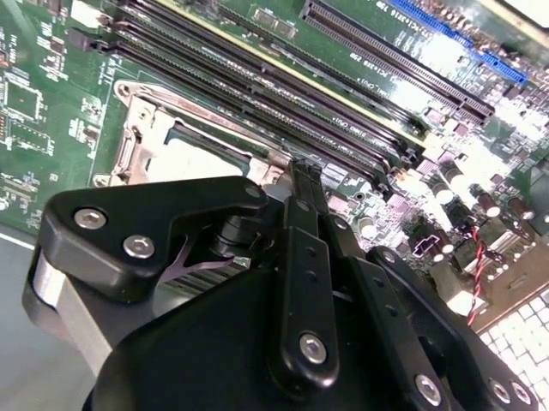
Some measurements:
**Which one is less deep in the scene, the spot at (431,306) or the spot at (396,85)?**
the spot at (431,306)

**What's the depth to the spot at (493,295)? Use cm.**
around 17.5 cm

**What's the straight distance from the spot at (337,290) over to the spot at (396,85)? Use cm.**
around 9.6 cm

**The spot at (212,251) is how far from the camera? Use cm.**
around 11.1 cm

